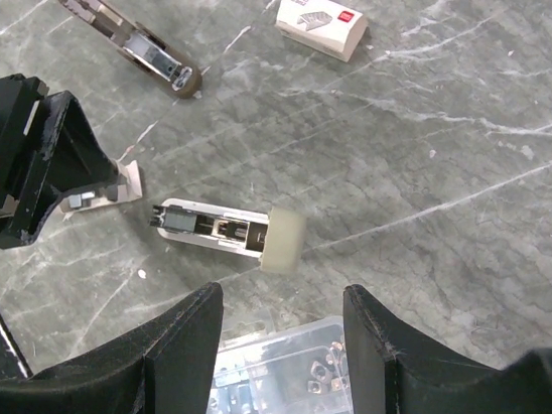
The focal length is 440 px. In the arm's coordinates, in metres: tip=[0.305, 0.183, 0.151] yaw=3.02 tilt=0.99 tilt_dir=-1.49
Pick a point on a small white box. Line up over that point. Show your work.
Small white box: pixel (321, 24)
Spot straight below the gripper: (358, 287)
Offset right in the image ~ -0.017 m
Offset up in the image ~ 0.168 m
Image right, in the arm's axes = (cos(yaw), sin(yaw)) = (cos(3.02), sin(3.02)) = (-0.993, 0.121)
Image up, in the arm's axes = (-sin(yaw), cos(yaw)) = (-0.121, -0.993)
Move = offset right * image right + offset up * image up = -0.017 * (-0.993, 0.121) + 0.168 * (-0.121, -0.993) = (-0.003, -0.169) m
New position = tip + move = (0.305, 0.183) + (-0.003, -0.169) = (0.302, 0.014) m
Length of the move = sqrt((-0.003)**2 + (-0.169)**2) = 0.169 m
Lined up to begin with (within 0.02 m)? 0.169 >= 0.02, so no
